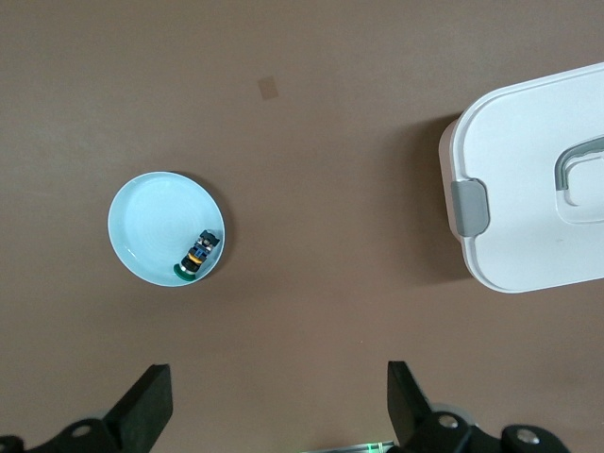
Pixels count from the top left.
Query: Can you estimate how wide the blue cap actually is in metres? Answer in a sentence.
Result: I can't see the blue cap here.
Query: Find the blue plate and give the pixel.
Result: (152, 211)
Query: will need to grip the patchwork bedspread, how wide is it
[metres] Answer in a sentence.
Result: There isn't a patchwork bedspread in this view.
